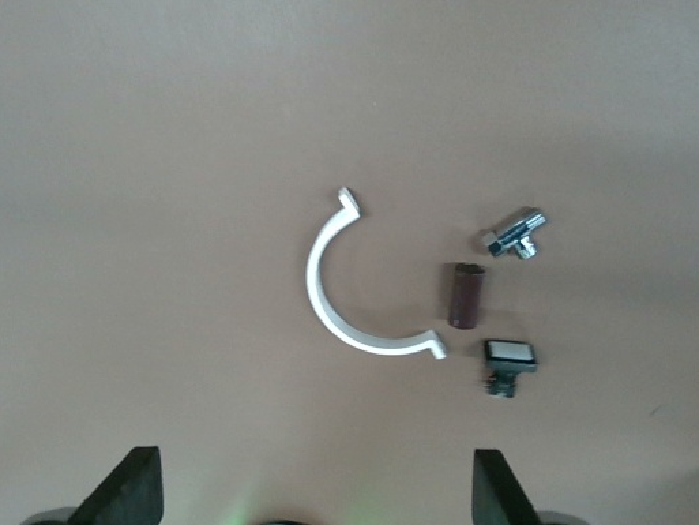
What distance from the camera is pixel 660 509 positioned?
0.605m

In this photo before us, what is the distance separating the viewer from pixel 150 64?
497 mm

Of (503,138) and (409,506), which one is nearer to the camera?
(503,138)

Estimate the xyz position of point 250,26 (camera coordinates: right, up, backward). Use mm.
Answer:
(-89, 211, -477)

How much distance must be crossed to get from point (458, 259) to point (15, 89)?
46.7cm

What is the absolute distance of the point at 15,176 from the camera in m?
0.549

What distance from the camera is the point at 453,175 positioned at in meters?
0.502

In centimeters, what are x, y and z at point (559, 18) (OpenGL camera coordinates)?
(17.7, 20.6, -44.9)

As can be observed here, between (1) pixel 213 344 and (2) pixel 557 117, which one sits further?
(1) pixel 213 344

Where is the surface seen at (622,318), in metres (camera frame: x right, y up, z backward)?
(0.277, -0.057, -0.531)

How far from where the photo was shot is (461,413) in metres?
0.589

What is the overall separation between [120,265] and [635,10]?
1.791ft

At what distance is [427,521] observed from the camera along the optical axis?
0.648m

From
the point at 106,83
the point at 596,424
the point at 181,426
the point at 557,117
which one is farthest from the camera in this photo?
the point at 181,426

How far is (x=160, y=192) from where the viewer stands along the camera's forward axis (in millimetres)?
539

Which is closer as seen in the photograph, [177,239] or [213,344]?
[177,239]

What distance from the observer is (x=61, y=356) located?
0.620 m

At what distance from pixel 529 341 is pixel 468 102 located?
0.251 m

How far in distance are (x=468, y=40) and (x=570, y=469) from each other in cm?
47.8

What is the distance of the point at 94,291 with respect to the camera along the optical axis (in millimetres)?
585

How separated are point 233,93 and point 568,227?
0.342 metres

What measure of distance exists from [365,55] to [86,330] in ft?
1.419

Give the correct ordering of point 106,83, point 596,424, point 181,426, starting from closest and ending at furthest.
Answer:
point 106,83 < point 596,424 < point 181,426
